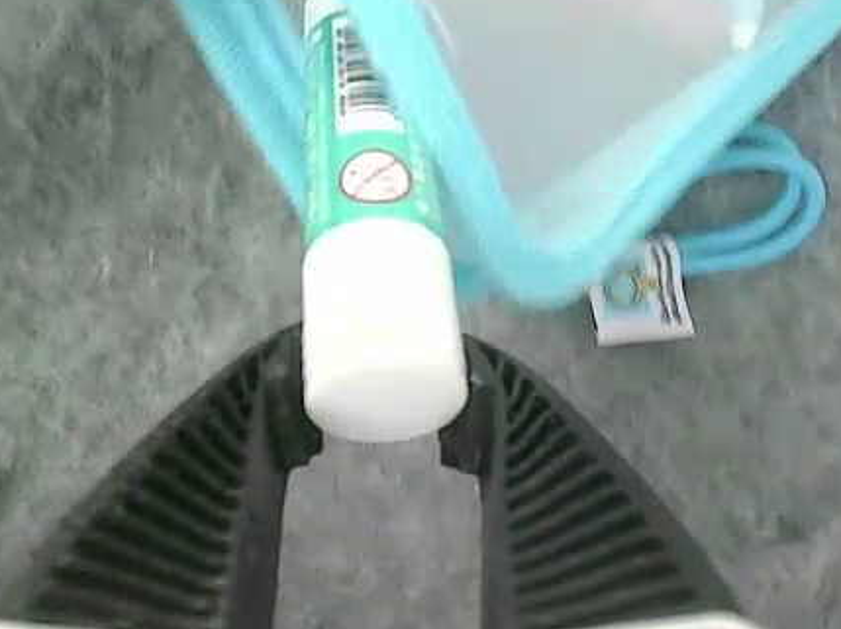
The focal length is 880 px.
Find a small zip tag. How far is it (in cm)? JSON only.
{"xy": [642, 304], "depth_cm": 26.1}
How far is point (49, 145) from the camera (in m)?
0.237
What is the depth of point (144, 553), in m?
0.087
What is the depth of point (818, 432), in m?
0.270
